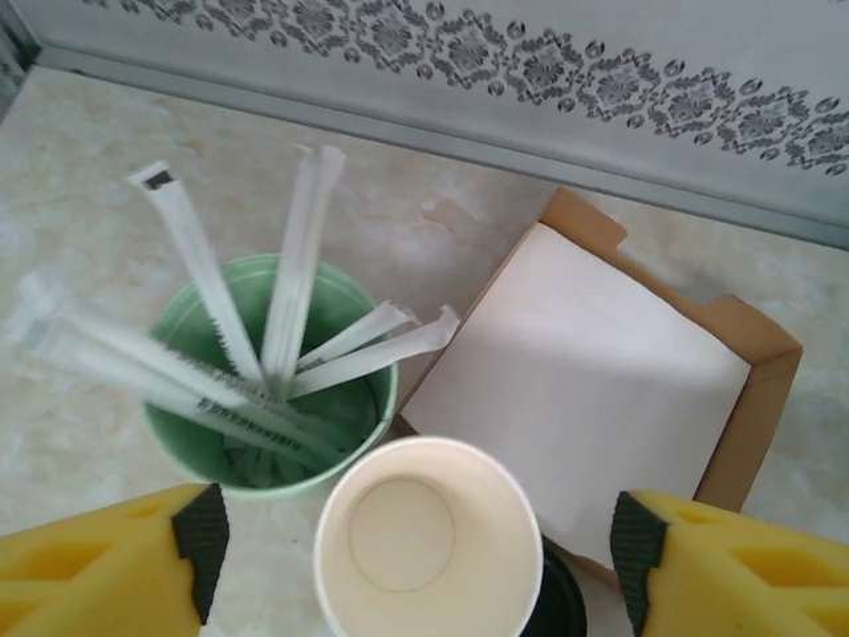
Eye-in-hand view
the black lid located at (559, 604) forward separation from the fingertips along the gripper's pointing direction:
14 cm
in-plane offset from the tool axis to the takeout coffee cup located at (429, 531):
right 1 cm, then down 17 cm
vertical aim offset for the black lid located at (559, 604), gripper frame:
down 22 cm
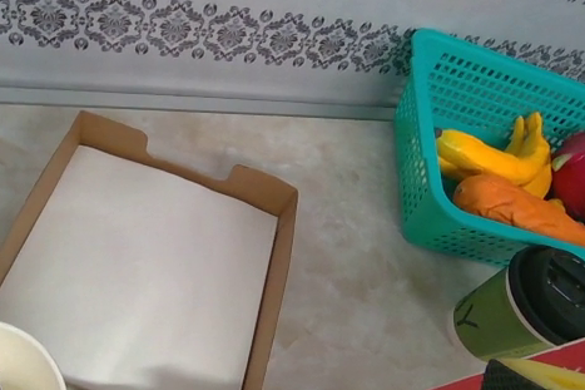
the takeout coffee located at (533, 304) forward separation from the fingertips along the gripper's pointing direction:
24 cm
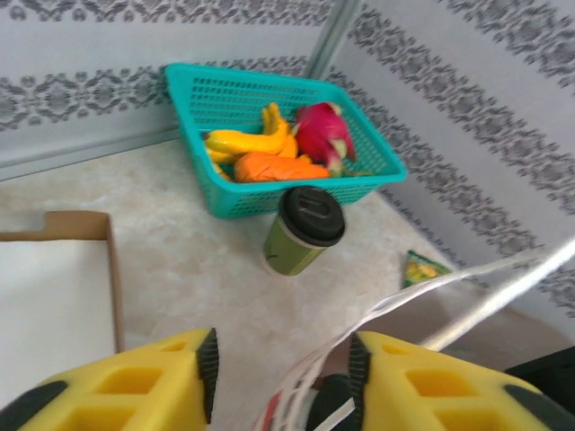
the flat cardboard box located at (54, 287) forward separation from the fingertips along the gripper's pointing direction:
22 cm
